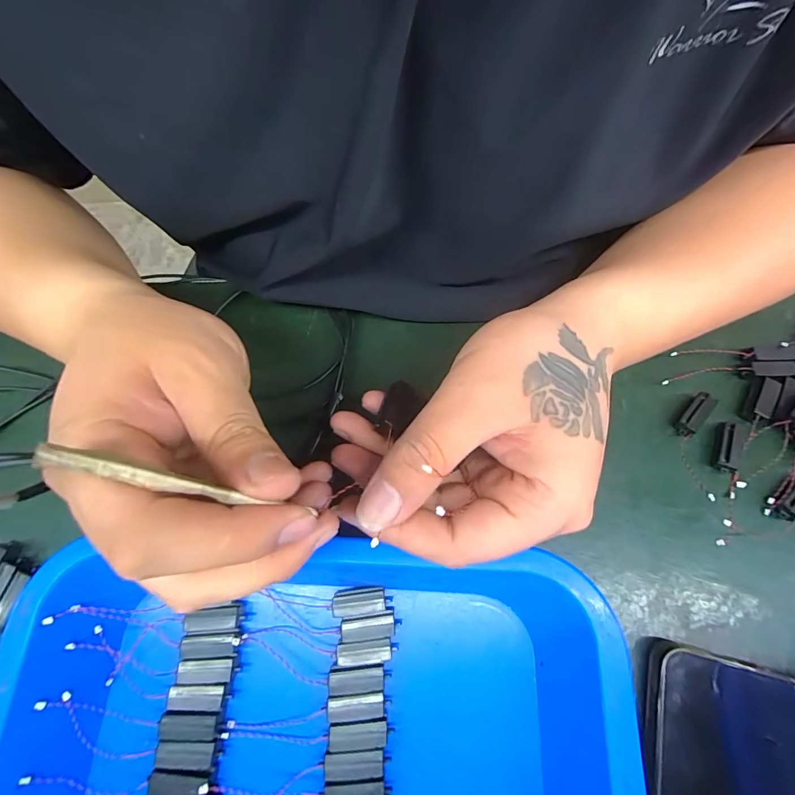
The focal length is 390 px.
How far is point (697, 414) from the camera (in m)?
0.236
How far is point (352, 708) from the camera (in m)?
0.187
